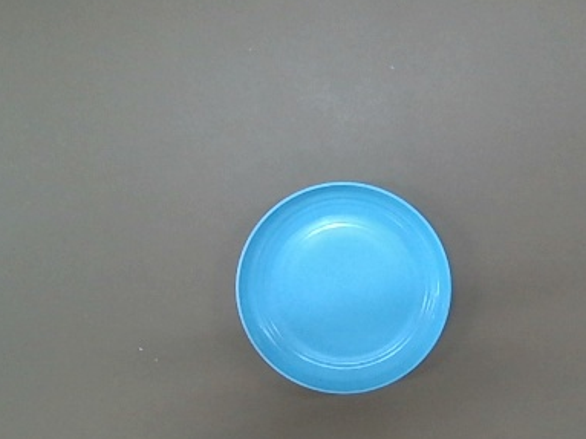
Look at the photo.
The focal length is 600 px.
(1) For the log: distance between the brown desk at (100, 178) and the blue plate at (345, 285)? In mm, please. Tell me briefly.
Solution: Close to 251 millimetres.
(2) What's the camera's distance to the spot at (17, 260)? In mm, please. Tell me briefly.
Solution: Somewhere near 595 millimetres.
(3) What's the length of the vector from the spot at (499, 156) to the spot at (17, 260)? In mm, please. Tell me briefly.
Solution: About 468 millimetres, straight-line.
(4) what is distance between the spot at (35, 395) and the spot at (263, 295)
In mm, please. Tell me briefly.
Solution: Estimated: 248 millimetres.
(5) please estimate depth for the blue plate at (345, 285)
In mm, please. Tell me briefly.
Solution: Maybe 557 millimetres.
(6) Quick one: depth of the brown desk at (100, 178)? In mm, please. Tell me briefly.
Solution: Approximately 583 millimetres.
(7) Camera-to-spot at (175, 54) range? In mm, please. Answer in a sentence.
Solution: It's roughly 569 millimetres from the lens.
